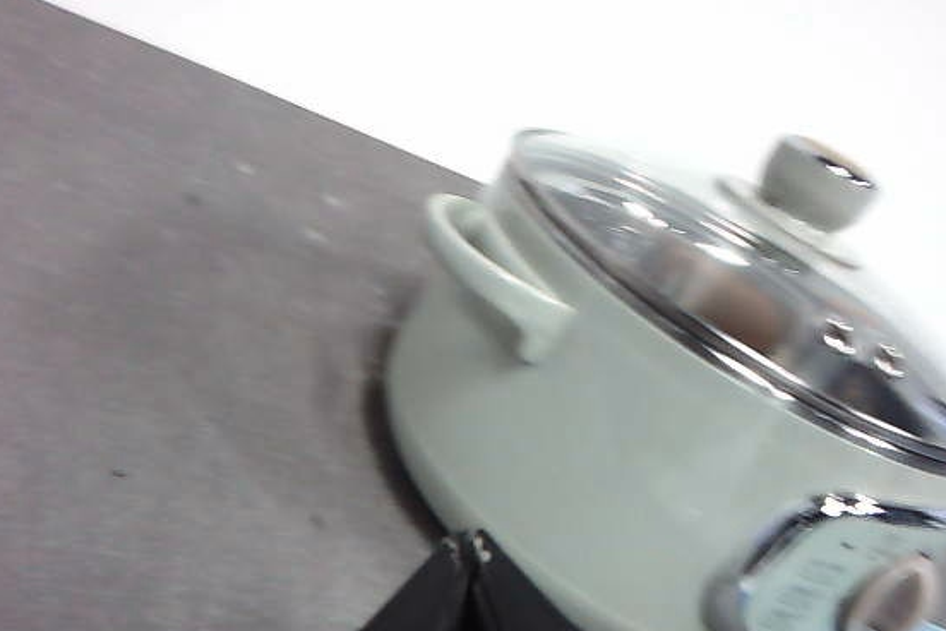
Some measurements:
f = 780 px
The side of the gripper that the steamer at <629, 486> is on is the right.
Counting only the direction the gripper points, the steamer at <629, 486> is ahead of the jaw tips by 11.7 cm.
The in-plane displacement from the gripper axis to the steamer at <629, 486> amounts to 5.3 cm right and 4.6 cm down.
